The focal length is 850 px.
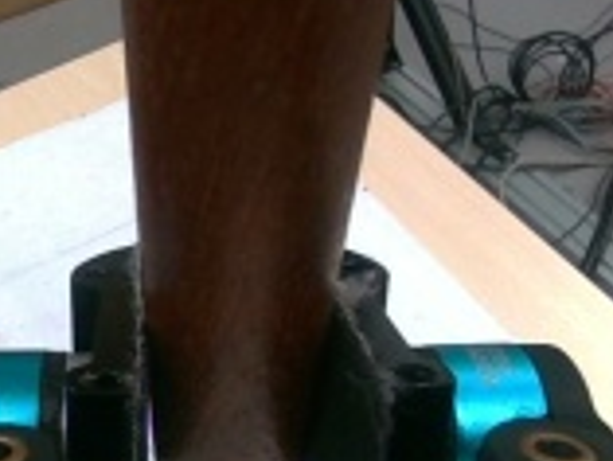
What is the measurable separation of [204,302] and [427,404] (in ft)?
0.07

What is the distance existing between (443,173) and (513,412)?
1.748 ft

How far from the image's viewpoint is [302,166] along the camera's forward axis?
7.0 cm

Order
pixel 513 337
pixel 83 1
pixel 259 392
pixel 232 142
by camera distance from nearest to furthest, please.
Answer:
pixel 232 142
pixel 259 392
pixel 513 337
pixel 83 1

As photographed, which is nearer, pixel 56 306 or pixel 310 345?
pixel 310 345

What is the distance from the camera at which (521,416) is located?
0.275 ft

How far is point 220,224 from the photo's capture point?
0.07 m

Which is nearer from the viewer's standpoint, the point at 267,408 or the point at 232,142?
the point at 232,142

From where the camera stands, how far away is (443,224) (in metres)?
0.57

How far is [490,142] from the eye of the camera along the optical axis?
1.54 metres

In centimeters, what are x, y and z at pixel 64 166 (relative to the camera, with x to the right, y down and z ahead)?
(-18.2, -4.9, 62.1)

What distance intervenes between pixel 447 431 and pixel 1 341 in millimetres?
477

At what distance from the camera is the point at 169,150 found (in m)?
0.07

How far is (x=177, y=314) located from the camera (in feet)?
0.27

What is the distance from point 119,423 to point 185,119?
2.8 centimetres

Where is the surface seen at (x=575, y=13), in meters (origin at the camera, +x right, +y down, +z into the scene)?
(0.512, -0.422, 1.836)

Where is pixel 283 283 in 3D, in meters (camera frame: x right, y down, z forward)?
(-0.002, 0.005, 0.079)

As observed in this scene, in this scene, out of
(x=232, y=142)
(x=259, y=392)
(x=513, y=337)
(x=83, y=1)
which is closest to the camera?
(x=232, y=142)

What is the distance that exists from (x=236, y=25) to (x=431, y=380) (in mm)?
38

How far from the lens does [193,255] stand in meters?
0.08

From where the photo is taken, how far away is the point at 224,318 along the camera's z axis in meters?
0.08

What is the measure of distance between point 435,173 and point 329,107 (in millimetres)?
548

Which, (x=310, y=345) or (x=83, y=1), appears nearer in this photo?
(x=310, y=345)
